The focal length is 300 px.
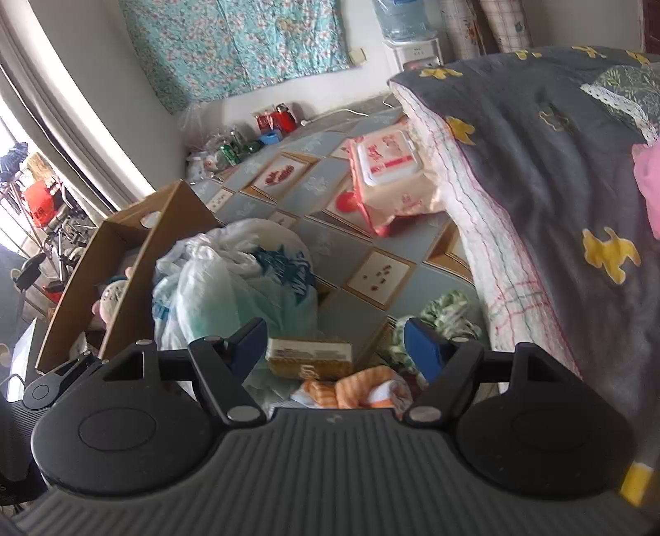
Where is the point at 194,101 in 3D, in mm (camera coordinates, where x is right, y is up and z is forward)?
(-885, 940, 1646)

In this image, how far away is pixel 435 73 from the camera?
51.5 centimetres

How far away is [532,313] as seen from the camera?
213 mm

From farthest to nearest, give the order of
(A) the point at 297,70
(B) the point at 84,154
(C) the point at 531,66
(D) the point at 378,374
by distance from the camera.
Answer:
(A) the point at 297,70 → (B) the point at 84,154 → (C) the point at 531,66 → (D) the point at 378,374

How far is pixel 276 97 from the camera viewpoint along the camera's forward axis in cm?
176.1

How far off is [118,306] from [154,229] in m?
0.135

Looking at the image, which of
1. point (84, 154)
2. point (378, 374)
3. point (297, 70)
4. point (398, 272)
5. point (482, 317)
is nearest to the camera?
point (378, 374)

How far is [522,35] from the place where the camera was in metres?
1.155

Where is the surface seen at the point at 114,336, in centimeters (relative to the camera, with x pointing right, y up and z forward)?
(-27.2, -10.6, 30.2)

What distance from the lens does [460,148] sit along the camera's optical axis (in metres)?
0.341

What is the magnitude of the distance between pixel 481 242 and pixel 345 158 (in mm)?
337

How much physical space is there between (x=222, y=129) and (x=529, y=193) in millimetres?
1938

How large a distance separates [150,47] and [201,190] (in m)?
1.535

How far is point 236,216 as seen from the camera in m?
0.560

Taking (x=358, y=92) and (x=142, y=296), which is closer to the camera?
(x=142, y=296)

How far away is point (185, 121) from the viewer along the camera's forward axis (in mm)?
1655

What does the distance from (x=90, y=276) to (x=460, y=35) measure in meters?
1.895

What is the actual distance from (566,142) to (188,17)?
6.337ft

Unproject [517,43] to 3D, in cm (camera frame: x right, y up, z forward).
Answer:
(101.9, 115.6, 120.0)

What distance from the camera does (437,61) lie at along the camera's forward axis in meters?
1.354

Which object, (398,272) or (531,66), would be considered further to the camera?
(531,66)

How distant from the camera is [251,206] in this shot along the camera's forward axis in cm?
56.0

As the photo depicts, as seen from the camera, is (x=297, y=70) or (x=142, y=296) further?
(x=297, y=70)
